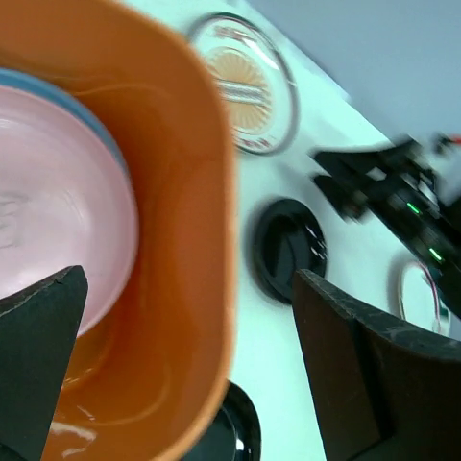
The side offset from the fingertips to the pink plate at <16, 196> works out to 14 centimetres to the left.
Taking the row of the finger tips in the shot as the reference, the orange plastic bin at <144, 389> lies below it.
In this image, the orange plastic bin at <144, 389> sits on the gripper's left.
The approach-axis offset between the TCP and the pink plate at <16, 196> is 12 centimetres.
